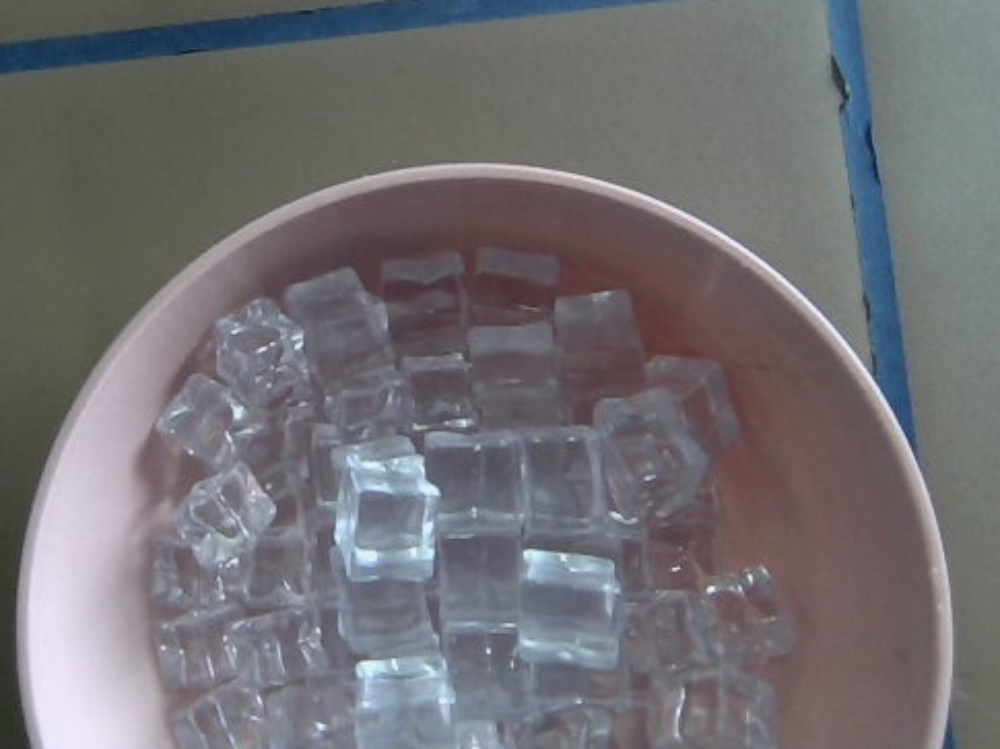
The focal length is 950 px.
<question>Edge to edge, how wide is the ice at (x=572, y=607)?</question>
<answer>27 mm</answer>
